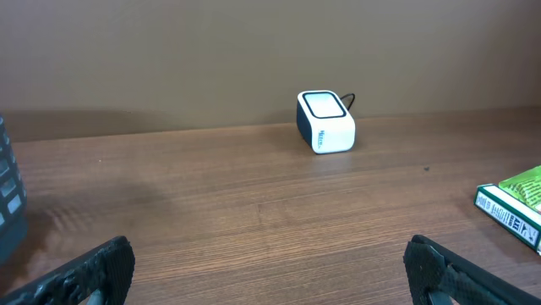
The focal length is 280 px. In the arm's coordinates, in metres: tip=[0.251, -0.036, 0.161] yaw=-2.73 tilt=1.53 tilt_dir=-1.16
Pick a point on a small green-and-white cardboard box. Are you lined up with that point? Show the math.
Small green-and-white cardboard box: at (502, 207)
Where the gripper would land if lowered vertically: below the picture
Offset right in the picture ≈ 0.307 m
Offset up in the picture ≈ 0.211 m
Picture right, in the arm's axes = (cos(yaw), sin(yaw)) = (cos(-2.73), sin(-2.73)) = (-0.916, -0.400)
Picture up, in the arm's axes = (-sin(yaw), cos(yaw)) = (0.400, -0.916)
Move = offset right × picture right + offset up × picture up = 0.307 × (-0.916, -0.400) + 0.211 × (0.400, -0.916) = (-0.197, -0.316) m
New position = tip + move = (0.251, -0.036) + (-0.197, -0.316) = (0.054, -0.352) m
Distance to move = √((-0.197)² + (-0.316)²) = 0.372 m
Lined up (within 0.02 m)? 0.372 ≥ 0.02, so no
